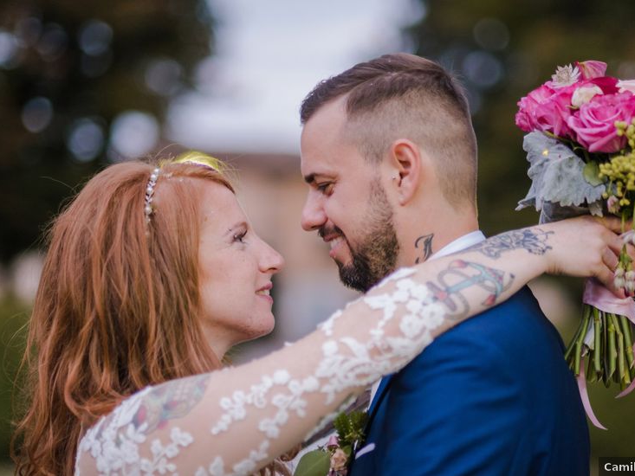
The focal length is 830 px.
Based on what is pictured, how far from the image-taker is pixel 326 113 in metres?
3.31

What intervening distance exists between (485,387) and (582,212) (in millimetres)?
772

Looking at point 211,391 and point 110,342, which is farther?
point 110,342

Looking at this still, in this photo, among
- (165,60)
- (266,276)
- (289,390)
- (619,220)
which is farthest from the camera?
(165,60)

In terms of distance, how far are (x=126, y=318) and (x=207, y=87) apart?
908 inches

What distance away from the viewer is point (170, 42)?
24.3m

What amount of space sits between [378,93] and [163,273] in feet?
3.54

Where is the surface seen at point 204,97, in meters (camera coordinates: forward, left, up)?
(25.32, 3.45, 4.29)

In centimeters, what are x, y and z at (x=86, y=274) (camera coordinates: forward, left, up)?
(314, 87, -14)

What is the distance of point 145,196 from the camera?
10.6 ft

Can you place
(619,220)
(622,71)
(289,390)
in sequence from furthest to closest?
(622,71)
(619,220)
(289,390)

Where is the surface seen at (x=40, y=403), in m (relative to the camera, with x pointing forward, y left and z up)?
(3.21, 1.06, -0.64)

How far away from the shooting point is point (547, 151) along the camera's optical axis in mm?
2913

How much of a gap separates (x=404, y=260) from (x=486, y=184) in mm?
19822

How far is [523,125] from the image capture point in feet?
10.2

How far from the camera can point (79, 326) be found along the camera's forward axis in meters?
3.15

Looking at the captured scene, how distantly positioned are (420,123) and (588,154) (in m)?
0.65

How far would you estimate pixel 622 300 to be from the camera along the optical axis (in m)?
2.95

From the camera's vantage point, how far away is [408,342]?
2.47 meters

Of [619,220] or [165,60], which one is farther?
[165,60]

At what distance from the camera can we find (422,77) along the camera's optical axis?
328cm

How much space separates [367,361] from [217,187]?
4.13ft

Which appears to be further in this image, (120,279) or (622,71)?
(622,71)
